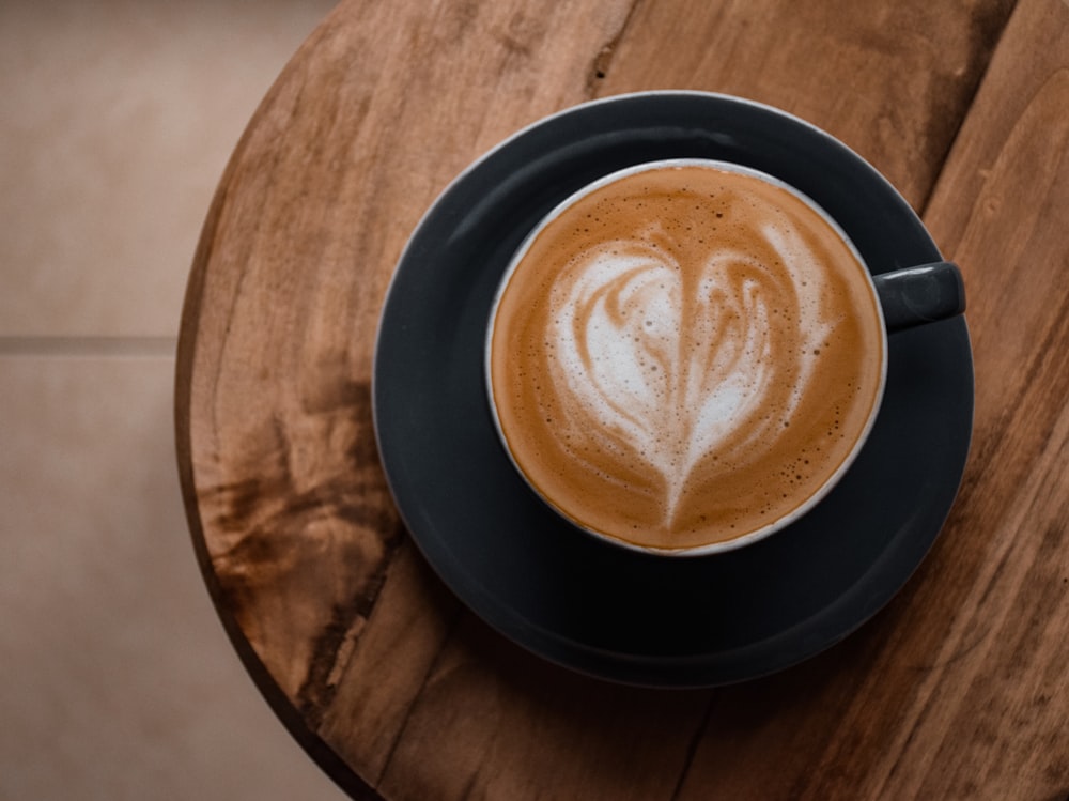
Question: Tell me how far into the scene the coffee cup sits, measured from the camera.
[A] 7.5 cm
[B] 33.8 cm
[C] 15.9 cm
[D] 71.9 cm
Answer: B

Question: Camera distance of the black saucer?
[A] 59.3 cm
[B] 94.9 cm
[C] 37.1 cm
[D] 151.9 cm
Answer: C

Question: What's the depth to the cup handle?
[A] 33.9 cm
[B] 24.1 cm
Answer: A

Question: What's the depth to the cup rim?
[A] 98.7 cm
[B] 57.8 cm
[C] 33.8 cm
Answer: C

Question: camera to pixel (736, 329) distance pls
[A] 15.6 cm
[B] 33.9 cm
Answer: B

Question: If I'm looking through this camera, how far away is pixel (367, 120)?
[A] 9.7 cm
[B] 38.5 cm
[C] 4.9 cm
[D] 19.3 cm
Answer: B

